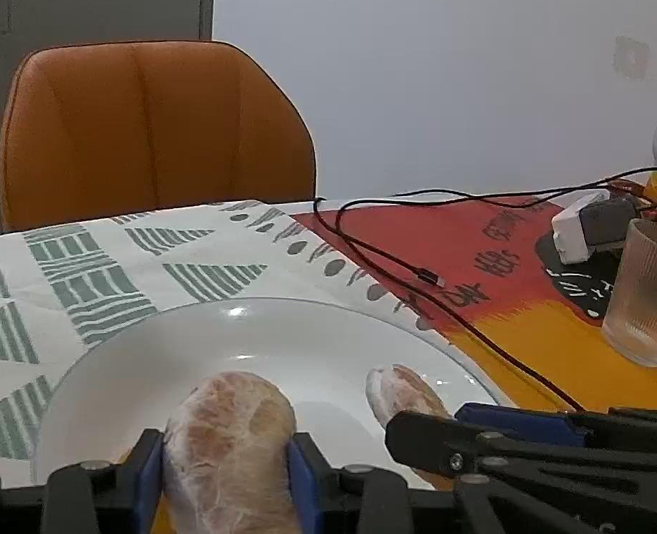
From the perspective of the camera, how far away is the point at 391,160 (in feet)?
3.607

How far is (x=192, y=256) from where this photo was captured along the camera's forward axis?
1.310 ft

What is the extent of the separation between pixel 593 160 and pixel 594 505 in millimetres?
762

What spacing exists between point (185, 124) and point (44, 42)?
933 millimetres

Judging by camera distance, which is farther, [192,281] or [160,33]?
[160,33]

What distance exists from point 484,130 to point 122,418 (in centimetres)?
83.3

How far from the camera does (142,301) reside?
334 mm

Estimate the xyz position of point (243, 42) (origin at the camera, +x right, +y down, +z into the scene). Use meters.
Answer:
(-0.228, -0.672, 1.467)

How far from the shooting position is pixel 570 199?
0.767m

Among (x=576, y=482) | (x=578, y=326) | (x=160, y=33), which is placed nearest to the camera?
(x=576, y=482)

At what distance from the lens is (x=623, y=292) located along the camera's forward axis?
15.30 inches

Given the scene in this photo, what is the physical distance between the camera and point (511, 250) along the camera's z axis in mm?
549

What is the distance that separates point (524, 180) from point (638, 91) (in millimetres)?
262

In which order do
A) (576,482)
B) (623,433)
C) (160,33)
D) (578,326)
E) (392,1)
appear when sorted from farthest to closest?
1. (160,33)
2. (392,1)
3. (578,326)
4. (623,433)
5. (576,482)

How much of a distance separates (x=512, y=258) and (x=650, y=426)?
0.387 m

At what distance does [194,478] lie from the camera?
0.125 meters

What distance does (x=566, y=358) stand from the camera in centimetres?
37.0

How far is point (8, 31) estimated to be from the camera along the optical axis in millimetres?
1209

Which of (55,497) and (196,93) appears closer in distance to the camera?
(55,497)

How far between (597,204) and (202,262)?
42.1 centimetres

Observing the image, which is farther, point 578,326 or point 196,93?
point 196,93

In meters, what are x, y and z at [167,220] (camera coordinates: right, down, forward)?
(-0.145, -0.044, 0.467)

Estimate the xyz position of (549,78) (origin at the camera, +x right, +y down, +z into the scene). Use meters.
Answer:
(0.363, -0.302, 0.761)
